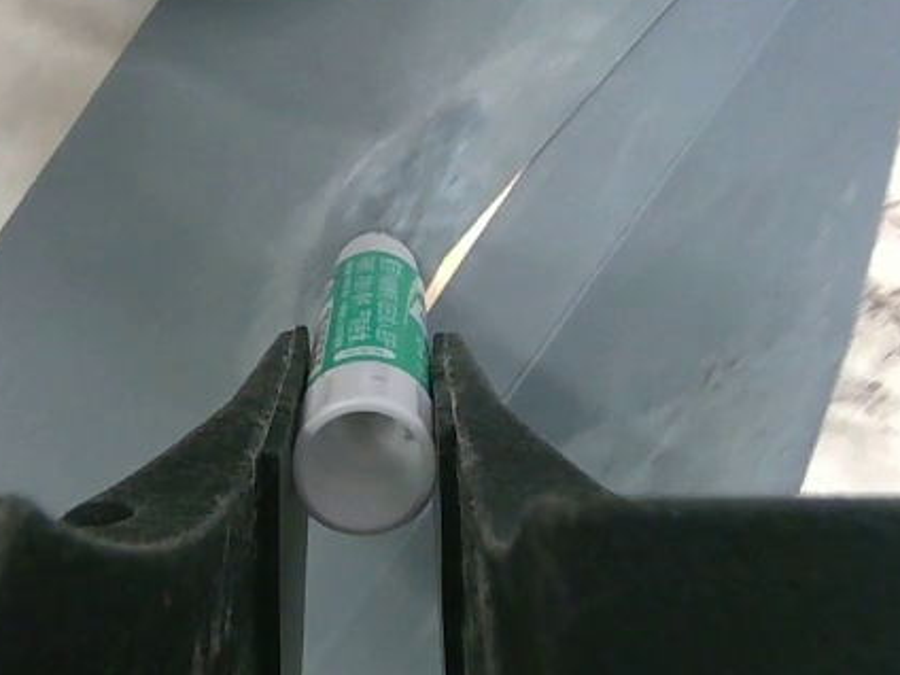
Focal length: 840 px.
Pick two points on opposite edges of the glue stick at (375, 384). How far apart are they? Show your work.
Actual size ~ 1.8 cm
Edge pixels: (308, 384), (427, 384)
Size in pixels = 427 - 308 = 119 px
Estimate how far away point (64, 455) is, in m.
0.186
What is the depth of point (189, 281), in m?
0.183
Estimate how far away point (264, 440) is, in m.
0.097
